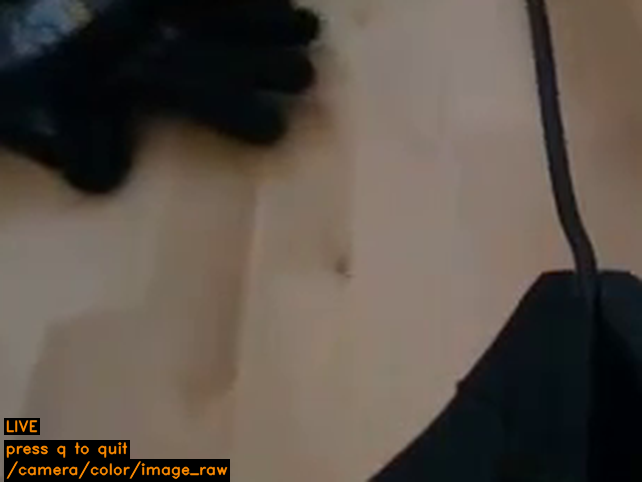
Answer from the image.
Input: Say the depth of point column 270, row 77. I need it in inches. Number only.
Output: 16.2
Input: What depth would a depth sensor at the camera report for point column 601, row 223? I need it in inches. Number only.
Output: 11.9
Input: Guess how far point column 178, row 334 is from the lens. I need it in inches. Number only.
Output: 14.0
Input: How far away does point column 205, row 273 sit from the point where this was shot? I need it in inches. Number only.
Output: 14.5
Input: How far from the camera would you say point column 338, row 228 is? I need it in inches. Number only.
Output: 14.0
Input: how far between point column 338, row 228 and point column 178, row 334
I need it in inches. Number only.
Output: 2.7
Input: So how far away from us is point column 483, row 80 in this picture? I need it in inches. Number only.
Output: 14.7
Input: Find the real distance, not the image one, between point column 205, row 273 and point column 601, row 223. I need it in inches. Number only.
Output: 6.1
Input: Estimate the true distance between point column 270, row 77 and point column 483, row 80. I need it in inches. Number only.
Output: 3.8
